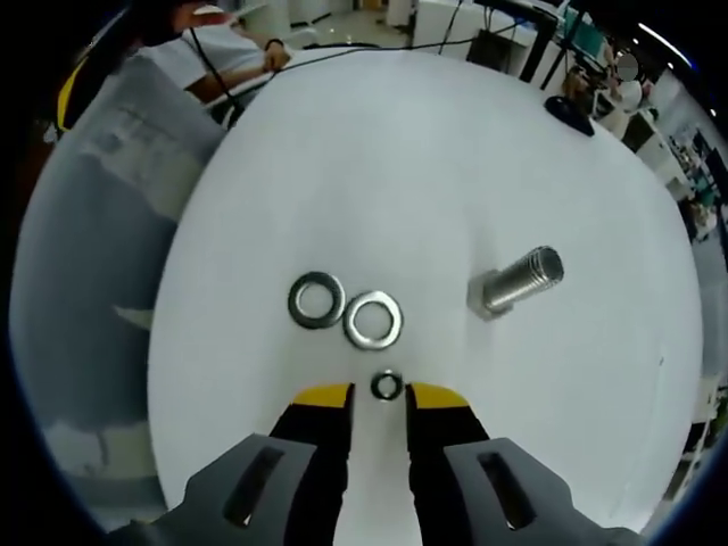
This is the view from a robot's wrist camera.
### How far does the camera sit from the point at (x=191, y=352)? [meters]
Around 0.129 m.

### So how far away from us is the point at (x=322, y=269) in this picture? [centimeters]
It's about 14.7 cm away.

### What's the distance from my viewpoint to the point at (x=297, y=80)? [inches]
About 8.8 in.

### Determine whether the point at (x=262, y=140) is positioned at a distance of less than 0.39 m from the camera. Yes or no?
yes

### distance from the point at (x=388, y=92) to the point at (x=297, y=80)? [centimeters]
I get 12.7 cm.

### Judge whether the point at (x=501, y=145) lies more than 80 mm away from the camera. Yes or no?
yes

